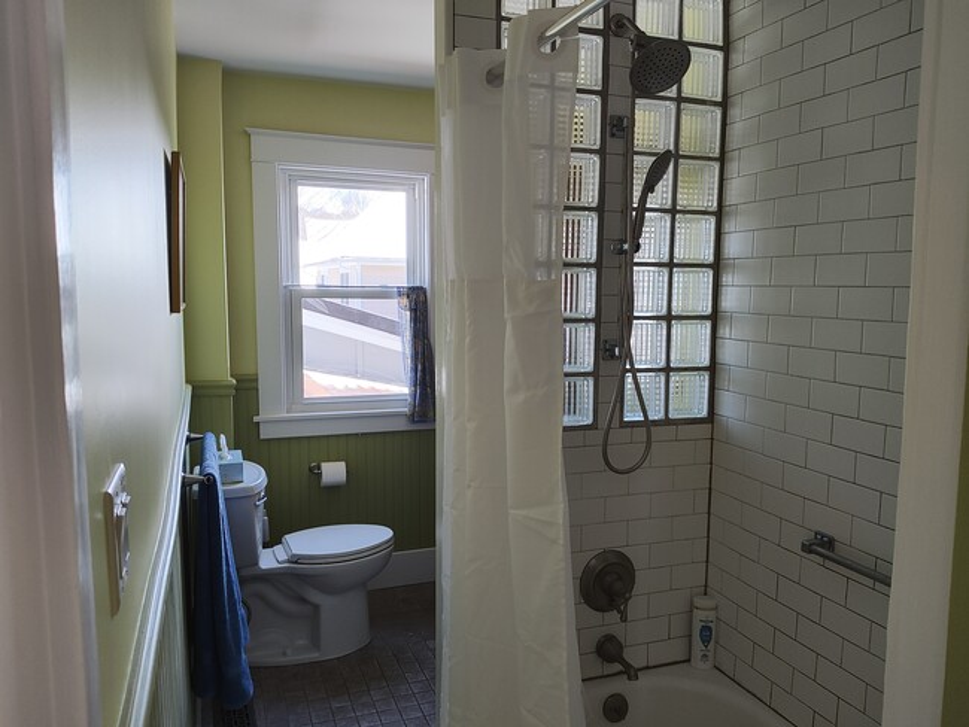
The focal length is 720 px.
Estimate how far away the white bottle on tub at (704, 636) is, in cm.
233.8
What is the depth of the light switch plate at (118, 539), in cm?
74.1
